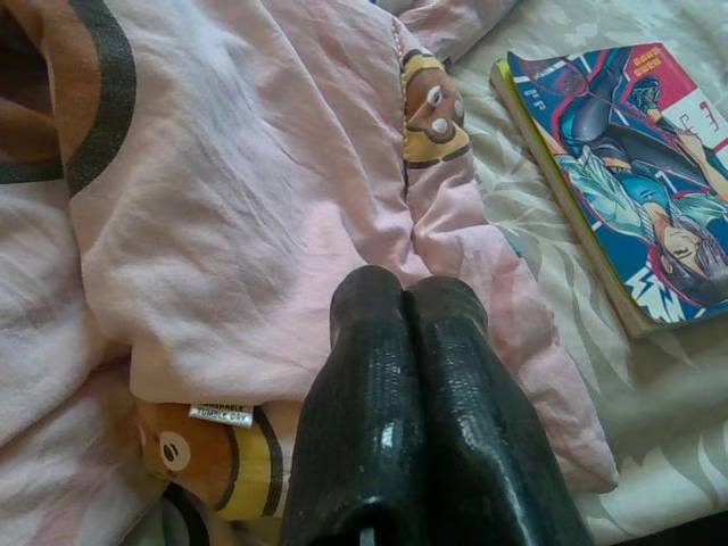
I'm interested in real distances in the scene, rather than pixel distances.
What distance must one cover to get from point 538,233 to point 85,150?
23.3cm

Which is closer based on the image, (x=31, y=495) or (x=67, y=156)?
(x=31, y=495)

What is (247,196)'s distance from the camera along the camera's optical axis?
0.181 m

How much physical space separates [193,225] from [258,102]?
0.091 meters

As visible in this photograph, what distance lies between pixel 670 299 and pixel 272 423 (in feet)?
0.745

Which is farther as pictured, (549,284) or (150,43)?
(549,284)

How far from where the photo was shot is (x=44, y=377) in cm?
14.1

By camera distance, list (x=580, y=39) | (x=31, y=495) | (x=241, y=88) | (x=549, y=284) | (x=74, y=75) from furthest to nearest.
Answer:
(x=580, y=39), (x=549, y=284), (x=241, y=88), (x=74, y=75), (x=31, y=495)

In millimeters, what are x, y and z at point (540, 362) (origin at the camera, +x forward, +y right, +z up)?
(219, 83, -43)

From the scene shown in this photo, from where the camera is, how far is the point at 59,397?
5.57 inches

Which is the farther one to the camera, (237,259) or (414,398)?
(237,259)

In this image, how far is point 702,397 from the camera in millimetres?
255

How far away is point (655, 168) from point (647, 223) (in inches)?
1.88

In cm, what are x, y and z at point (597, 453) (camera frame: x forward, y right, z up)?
(21.3, 10.8, -8.4)

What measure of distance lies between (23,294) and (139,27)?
0.328 feet

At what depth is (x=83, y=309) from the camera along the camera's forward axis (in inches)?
6.13

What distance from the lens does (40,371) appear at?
0.464ft

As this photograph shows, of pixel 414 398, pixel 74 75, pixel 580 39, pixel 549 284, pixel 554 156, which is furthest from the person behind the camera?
pixel 580 39

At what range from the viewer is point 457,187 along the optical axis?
264mm

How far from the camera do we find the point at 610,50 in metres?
0.347

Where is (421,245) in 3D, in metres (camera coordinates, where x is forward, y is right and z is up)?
(0.249, 0.029, 0.015)

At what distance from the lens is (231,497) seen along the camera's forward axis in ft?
0.498

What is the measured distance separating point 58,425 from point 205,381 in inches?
1.75
